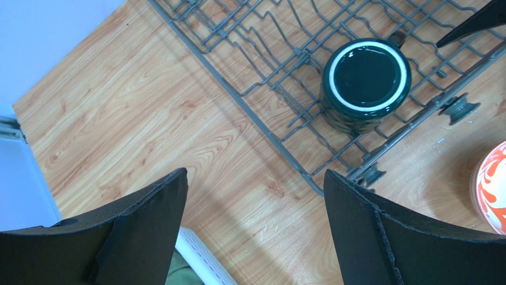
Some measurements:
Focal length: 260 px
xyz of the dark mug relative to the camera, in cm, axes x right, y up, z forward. [10.6, 6.5, 24.6]
